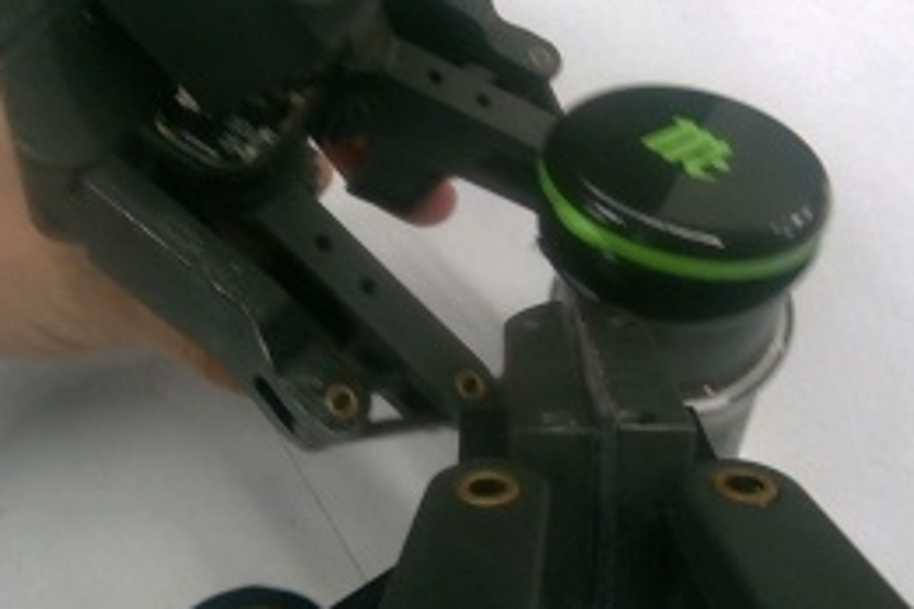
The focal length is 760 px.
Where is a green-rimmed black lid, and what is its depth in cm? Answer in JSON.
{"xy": [684, 180], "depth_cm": 10.2}
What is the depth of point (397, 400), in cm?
12.7
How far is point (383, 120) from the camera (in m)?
0.146
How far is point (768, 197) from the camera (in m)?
0.101
